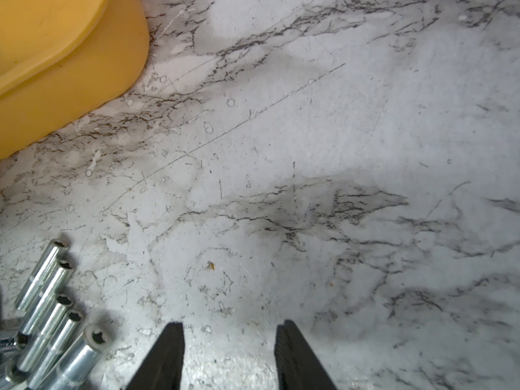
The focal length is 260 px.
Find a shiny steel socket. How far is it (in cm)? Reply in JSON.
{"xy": [62, 381], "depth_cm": 15.8}
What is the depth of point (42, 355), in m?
0.17
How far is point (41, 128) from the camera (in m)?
0.18
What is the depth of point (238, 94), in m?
0.18
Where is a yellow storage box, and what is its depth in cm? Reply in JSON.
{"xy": [54, 17], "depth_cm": 21.5}
